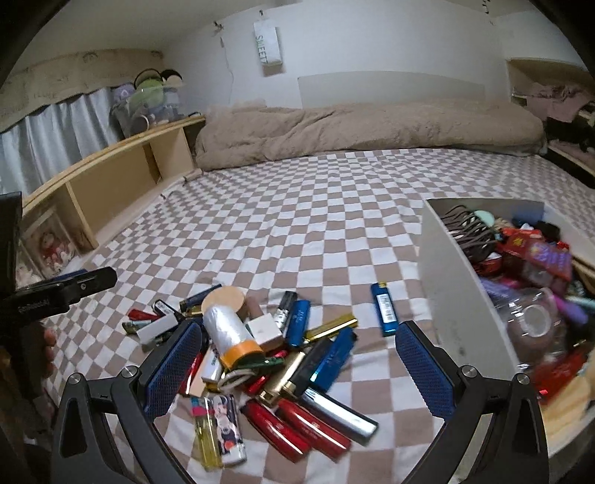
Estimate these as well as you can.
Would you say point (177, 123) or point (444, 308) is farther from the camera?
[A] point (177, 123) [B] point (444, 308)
[A]

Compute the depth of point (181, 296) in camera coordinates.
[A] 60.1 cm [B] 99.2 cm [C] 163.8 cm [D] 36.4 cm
[D]

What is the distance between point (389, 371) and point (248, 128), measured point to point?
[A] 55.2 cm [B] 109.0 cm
[B]

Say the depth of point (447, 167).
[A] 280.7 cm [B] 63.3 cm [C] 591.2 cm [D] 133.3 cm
[B]

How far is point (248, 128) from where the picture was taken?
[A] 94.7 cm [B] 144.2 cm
[A]

